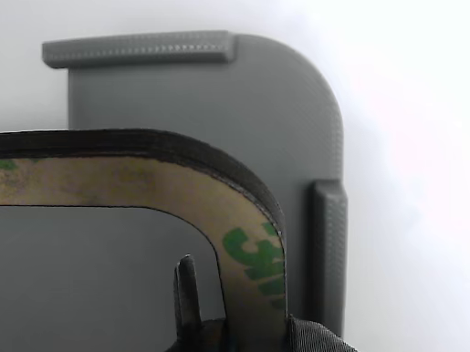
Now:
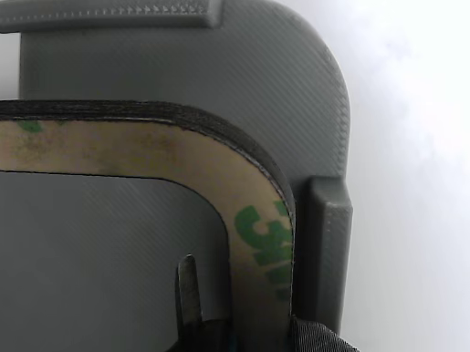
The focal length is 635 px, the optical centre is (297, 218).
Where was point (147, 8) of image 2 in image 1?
[177, 46]
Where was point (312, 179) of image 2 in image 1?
[315, 182]
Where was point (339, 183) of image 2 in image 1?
[338, 185]
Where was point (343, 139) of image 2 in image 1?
[339, 148]
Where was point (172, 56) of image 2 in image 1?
[196, 86]
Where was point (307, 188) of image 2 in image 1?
[312, 190]
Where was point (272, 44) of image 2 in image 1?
[277, 74]
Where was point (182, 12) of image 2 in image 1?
[206, 49]
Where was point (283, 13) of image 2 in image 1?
[285, 48]
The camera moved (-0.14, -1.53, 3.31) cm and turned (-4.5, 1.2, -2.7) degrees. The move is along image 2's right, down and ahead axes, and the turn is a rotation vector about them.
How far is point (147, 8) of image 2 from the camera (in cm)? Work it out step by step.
In image 1: (177, 46)
Lens distortion: too large to triangulate
Depth ≈ 11.9 cm
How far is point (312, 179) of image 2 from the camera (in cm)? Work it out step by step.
In image 1: (315, 182)
Lens distortion: small
Without the rotation = (315, 182) rotated by (4.5, -1.2, 2.7) degrees = (305, 132)
Disparity in y = 132 - 179 = -47 px
Pixels from centre = 132 - 218 = -86 px
Depth = (focal length × move down - pixels from centre × move ahead) / disparity = (635 × (-1.53) - (-86) × 3.31) / (-47) = (-971.55 - (-284.66)) / (-47) = -686.89 / (-47) = 14.6 cm
